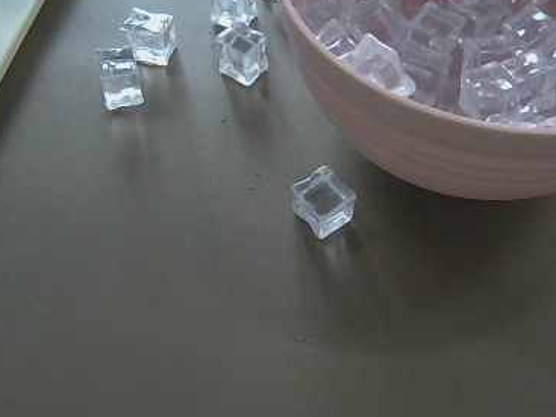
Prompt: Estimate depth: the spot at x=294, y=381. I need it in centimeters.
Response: 29.3

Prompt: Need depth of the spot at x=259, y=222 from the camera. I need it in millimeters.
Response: 340

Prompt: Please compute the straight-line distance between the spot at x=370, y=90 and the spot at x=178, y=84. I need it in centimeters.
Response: 16.9

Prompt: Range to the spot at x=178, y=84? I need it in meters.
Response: 0.393

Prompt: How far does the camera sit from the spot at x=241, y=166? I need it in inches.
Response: 14.1

